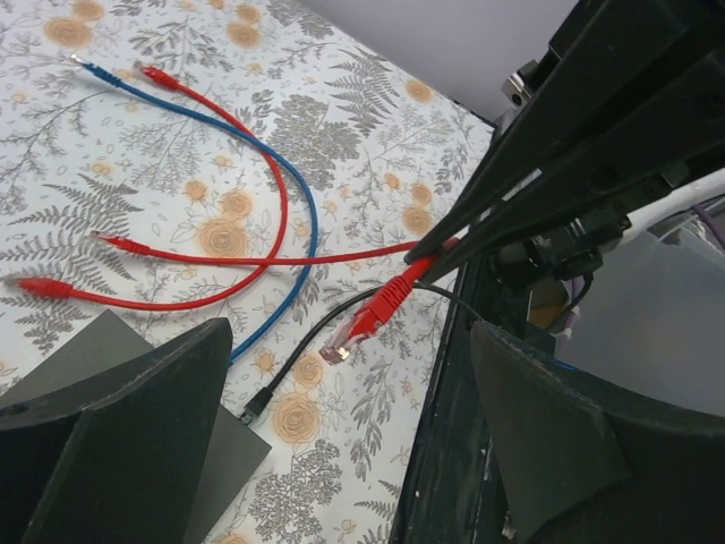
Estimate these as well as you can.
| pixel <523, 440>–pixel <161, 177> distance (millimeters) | 397 |
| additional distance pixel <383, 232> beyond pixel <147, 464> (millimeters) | 394 |
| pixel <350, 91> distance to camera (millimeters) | 557 |
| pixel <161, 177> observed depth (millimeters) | 409 |
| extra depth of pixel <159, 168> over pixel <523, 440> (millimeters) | 310 |
